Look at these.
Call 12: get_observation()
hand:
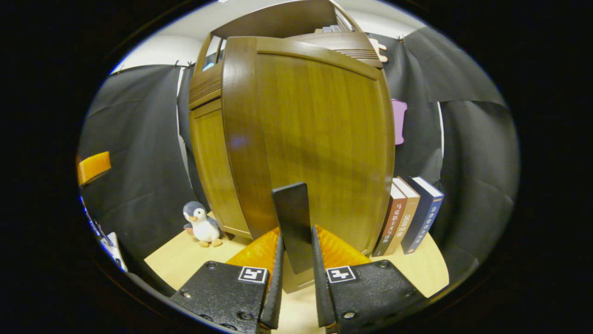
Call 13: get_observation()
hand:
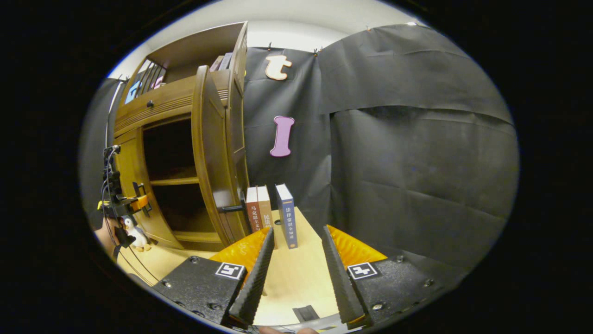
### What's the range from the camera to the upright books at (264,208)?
50.0cm

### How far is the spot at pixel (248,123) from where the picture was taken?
95.4cm

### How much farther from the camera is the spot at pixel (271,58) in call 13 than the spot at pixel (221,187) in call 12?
47.8cm

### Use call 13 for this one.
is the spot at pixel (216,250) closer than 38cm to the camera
No

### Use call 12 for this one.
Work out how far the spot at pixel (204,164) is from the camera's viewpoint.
38.8cm

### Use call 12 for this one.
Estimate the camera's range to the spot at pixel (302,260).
13.2cm

